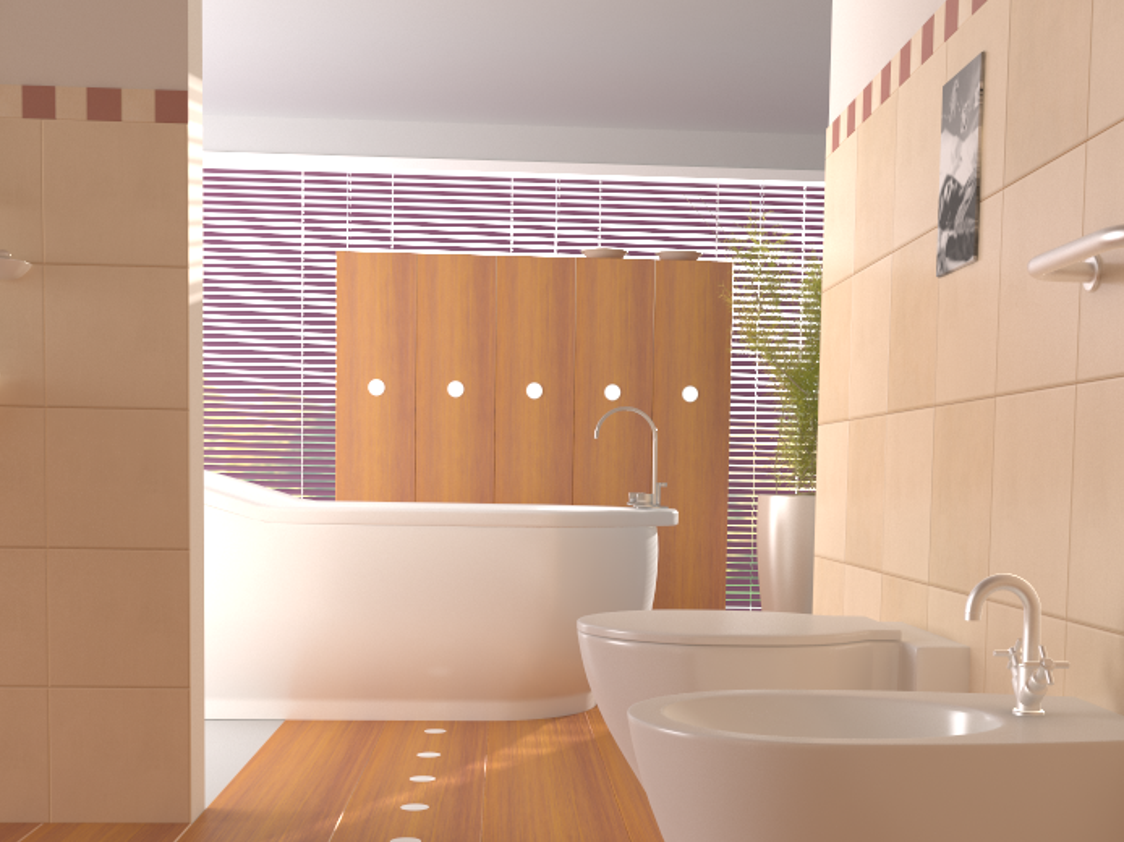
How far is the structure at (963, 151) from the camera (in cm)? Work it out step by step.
Endpoints: (963, 67), (956, 269)
Physical span ~ 28.6 cm
Apparent span = sqrt((963 - 956)**2 + (269 - 67)**2) = 202 px
Focal length ~ 1440 px
Distance from the camera = focal length * physical span / apparent span = 1440 * 28.6 / 202 = 203.9 cm
